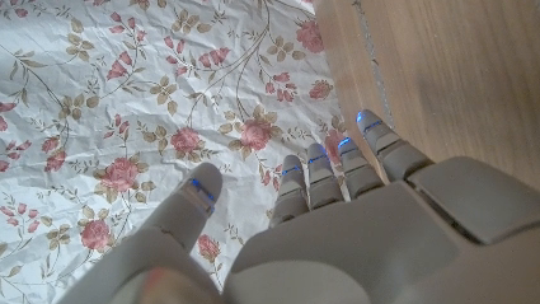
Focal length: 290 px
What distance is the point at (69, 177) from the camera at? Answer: ~556 millimetres.
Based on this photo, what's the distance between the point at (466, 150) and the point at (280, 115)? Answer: ~394 millimetres.
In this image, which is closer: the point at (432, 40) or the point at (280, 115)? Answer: The point at (432, 40).
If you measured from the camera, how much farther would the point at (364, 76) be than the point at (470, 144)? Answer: ~176 millimetres.
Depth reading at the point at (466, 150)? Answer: ~160 millimetres.
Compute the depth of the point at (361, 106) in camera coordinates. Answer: ~377 millimetres.
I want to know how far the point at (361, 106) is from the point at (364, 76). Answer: ~55 millimetres.
